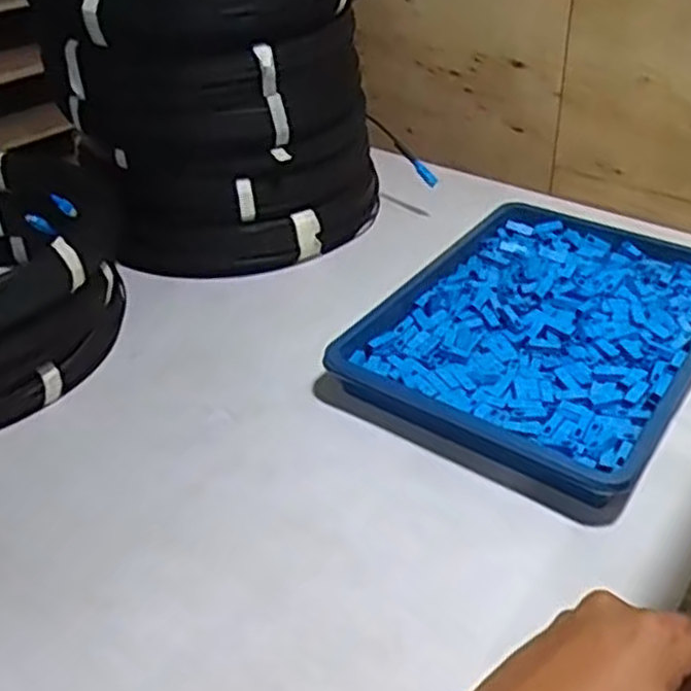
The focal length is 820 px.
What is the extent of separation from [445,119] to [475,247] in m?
0.381

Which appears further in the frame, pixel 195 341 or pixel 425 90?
pixel 425 90

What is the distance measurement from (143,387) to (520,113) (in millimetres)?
601

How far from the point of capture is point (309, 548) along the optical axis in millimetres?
517

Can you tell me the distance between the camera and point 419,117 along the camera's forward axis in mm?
1080

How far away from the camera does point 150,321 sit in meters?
0.704

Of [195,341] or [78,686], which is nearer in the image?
[78,686]

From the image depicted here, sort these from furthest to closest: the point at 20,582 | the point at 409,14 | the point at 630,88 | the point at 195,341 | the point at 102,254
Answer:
the point at 409,14 → the point at 630,88 → the point at 195,341 → the point at 102,254 → the point at 20,582

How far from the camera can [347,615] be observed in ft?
1.577

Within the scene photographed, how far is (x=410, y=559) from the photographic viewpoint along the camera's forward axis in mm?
515

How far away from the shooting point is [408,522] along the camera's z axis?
53.9 centimetres

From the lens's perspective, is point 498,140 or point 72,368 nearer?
point 72,368

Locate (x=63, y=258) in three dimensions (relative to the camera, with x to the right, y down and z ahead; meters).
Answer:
(-0.196, -0.060, 0.566)

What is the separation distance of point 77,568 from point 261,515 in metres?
0.115

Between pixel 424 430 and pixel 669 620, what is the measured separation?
274 millimetres

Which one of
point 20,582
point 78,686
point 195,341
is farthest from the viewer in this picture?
point 195,341

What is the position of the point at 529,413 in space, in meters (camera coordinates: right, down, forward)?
(0.132, 0.048, 0.588)

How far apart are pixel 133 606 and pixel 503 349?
0.337 m

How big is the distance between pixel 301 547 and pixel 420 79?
722 mm

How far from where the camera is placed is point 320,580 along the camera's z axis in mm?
498

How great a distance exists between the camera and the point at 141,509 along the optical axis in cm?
54.3

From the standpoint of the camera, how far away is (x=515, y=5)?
0.921 m

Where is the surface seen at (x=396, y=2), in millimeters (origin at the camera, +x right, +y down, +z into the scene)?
(64, -428, 990)
